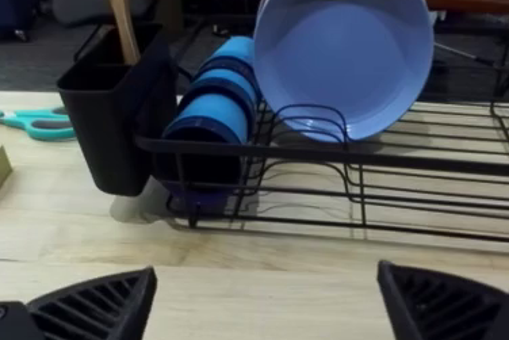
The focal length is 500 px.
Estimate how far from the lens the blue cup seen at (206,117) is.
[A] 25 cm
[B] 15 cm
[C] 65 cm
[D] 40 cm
[D]

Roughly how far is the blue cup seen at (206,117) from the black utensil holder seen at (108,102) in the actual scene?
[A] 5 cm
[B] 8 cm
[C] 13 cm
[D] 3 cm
[B]

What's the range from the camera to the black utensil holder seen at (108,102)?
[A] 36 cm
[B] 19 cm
[A]

